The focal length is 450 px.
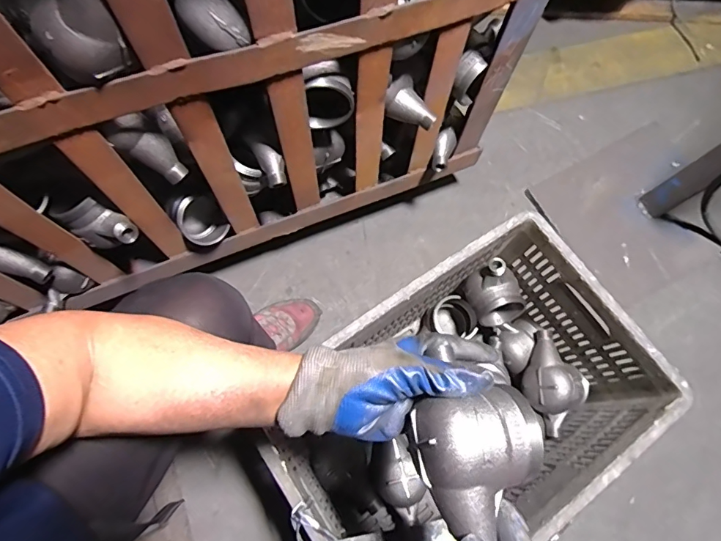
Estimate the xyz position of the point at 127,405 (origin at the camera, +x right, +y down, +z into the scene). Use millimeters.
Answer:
(-164, 95, 316)

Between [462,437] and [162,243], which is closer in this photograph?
[462,437]

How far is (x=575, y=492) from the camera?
0.52 m

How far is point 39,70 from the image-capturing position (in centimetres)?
36.5

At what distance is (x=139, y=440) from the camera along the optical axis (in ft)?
1.27

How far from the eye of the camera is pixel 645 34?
3.548 ft

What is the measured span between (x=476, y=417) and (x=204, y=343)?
0.21 metres

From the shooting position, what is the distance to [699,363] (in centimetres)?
84.2

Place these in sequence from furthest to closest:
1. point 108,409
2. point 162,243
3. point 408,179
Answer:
point 408,179 → point 162,243 → point 108,409

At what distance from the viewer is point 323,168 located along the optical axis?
0.66 meters

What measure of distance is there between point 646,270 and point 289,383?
32.14 inches

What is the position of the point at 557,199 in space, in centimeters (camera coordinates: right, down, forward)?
(40.7, -14.7, 92.7)

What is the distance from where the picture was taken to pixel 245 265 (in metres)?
0.86

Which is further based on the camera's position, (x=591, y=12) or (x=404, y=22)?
(x=591, y=12)

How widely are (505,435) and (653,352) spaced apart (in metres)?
0.37

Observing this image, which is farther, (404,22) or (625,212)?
(625,212)

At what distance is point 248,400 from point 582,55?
44.45 inches

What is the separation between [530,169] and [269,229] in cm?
58.1

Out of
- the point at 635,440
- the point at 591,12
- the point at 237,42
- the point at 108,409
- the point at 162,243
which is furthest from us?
the point at 591,12

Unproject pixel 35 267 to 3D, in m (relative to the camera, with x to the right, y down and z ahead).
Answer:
(-0.418, -0.004, 0.577)

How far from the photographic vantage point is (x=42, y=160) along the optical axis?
0.47m

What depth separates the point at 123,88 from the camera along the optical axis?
402 mm

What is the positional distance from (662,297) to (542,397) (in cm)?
38.5
